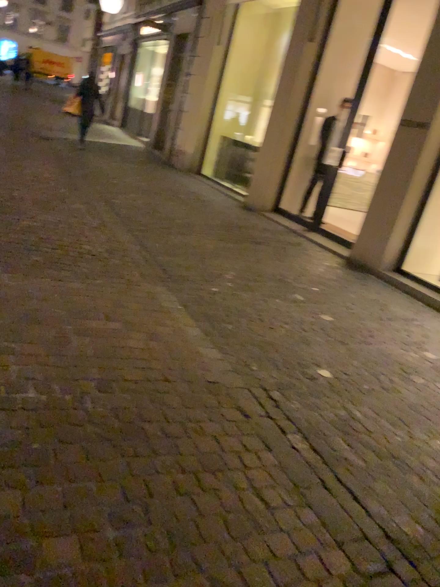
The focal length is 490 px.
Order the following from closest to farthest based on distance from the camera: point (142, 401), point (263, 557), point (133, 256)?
1. point (263, 557)
2. point (142, 401)
3. point (133, 256)

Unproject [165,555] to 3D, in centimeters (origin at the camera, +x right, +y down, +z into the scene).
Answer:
(-17, 83, 151)

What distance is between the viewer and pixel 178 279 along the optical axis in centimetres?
403

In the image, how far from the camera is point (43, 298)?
2.94m

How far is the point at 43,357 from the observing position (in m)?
2.33

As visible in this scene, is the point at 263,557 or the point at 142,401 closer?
the point at 263,557

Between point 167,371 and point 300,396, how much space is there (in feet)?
2.51

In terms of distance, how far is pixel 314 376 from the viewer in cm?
300

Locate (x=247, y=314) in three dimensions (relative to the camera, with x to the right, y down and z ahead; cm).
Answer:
(21, 21, 368)

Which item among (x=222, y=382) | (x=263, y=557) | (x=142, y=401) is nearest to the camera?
(x=263, y=557)

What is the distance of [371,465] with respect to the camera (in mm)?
2279

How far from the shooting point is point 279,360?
10.2 ft

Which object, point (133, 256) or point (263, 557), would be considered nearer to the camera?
point (263, 557)

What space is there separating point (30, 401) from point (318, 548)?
1257mm

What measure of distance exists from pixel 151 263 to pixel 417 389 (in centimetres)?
234

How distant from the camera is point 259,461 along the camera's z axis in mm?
2086

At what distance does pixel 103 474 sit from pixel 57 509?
221 mm

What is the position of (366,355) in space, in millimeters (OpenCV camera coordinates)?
(1059, 490, 3486)

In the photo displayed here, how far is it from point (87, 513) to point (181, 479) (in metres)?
0.39

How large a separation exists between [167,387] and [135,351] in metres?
0.36

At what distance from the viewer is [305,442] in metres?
2.32

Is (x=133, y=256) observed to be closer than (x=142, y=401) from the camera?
No

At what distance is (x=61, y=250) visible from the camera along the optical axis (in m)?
3.88
